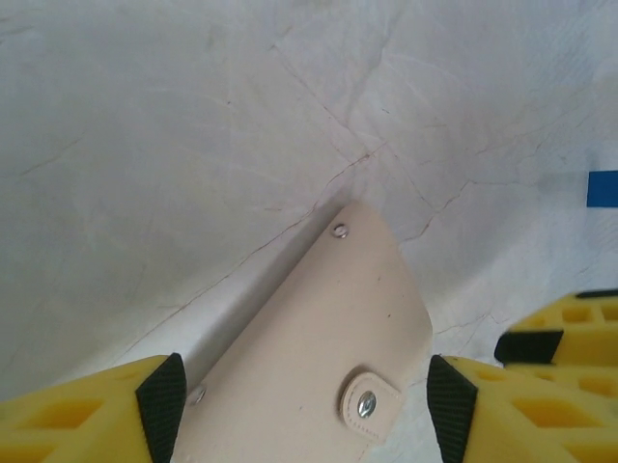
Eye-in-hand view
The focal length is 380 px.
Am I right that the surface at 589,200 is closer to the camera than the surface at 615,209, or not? yes
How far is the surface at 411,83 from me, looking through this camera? 17.6 centimetres
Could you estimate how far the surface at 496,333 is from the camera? 24.4 centimetres
